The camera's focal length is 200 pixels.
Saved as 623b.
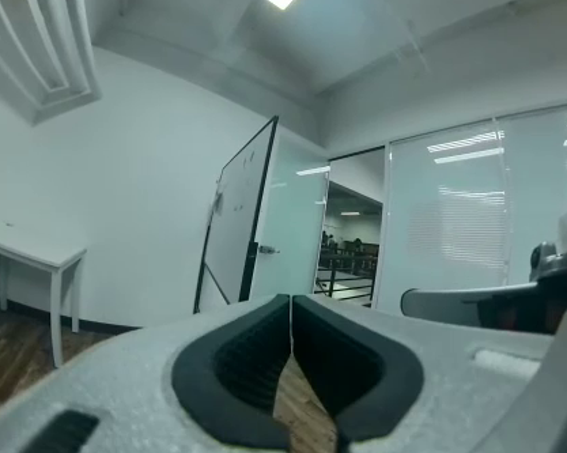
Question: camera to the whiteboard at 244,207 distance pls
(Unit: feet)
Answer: 3

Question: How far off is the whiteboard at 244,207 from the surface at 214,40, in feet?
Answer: 8

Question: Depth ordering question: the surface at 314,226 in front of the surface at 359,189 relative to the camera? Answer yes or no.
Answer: yes

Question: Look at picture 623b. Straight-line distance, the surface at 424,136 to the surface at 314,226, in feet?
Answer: 5

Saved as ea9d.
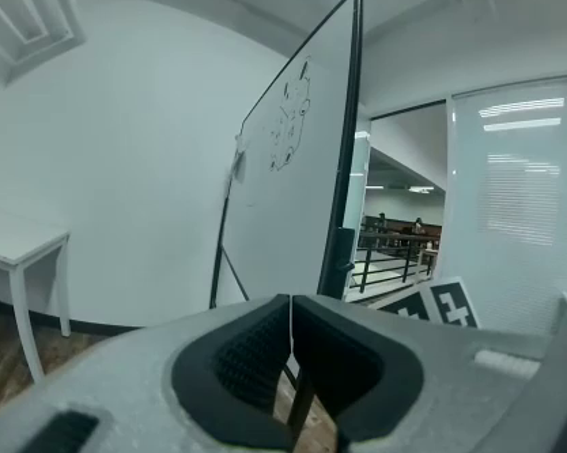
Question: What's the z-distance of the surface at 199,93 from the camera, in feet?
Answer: 4

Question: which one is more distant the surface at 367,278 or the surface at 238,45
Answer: surface at 367,278

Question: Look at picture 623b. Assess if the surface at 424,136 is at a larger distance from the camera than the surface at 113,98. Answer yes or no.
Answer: yes

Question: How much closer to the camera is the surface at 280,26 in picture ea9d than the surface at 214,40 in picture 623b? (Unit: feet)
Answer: 1

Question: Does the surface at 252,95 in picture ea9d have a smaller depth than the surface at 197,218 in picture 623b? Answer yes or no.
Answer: yes

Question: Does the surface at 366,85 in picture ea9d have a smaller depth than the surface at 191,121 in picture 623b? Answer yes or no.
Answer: no

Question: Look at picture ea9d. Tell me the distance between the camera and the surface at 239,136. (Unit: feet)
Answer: 5

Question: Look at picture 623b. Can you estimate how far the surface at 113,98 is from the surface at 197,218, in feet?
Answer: 5

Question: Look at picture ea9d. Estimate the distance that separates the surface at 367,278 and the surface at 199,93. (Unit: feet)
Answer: 11

